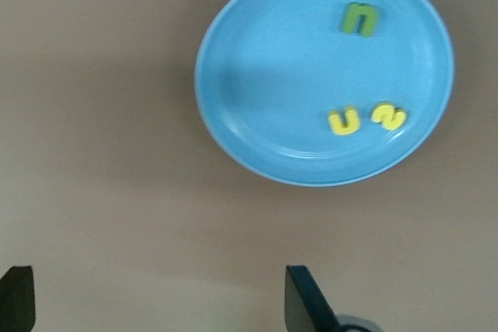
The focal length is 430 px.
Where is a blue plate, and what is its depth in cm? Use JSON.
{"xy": [273, 98], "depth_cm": 36.5}
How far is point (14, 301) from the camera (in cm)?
13.3
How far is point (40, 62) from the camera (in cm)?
39.6
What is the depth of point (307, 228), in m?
0.435
